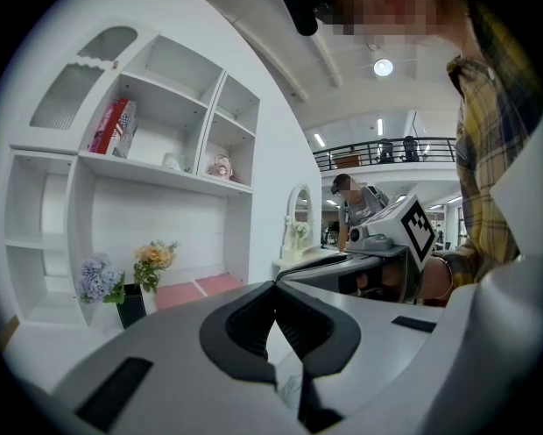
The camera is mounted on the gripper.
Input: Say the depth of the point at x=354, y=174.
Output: 327 cm
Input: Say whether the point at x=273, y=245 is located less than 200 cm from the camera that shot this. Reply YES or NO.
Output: YES
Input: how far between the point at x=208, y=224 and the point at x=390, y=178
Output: 408 cm
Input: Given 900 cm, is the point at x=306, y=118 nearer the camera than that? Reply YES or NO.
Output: YES
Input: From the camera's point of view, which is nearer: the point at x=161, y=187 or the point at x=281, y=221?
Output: The point at x=161, y=187
